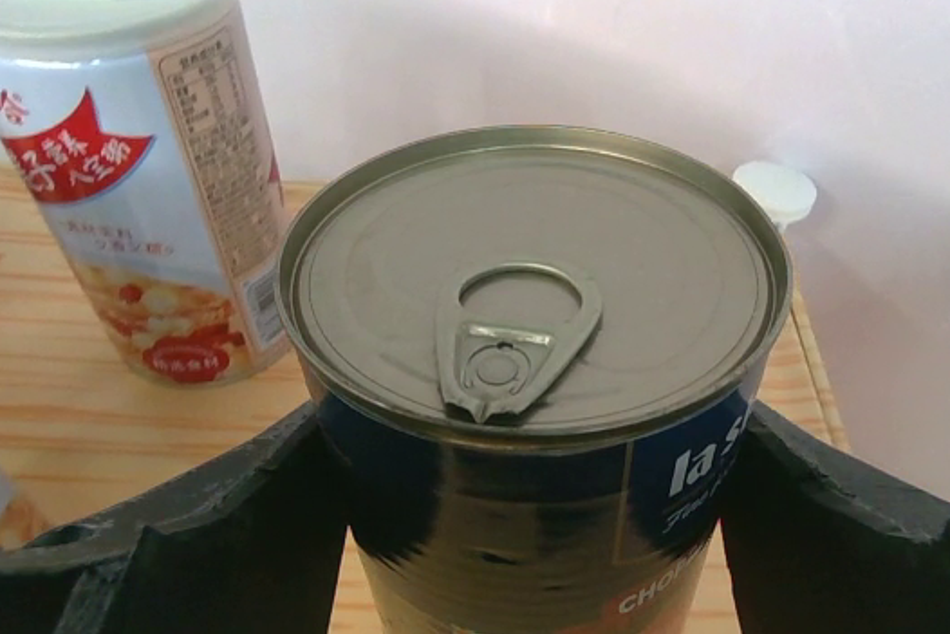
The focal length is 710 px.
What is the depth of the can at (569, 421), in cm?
9.8
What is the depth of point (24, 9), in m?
0.150
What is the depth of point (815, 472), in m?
0.096
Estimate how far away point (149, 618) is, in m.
0.065
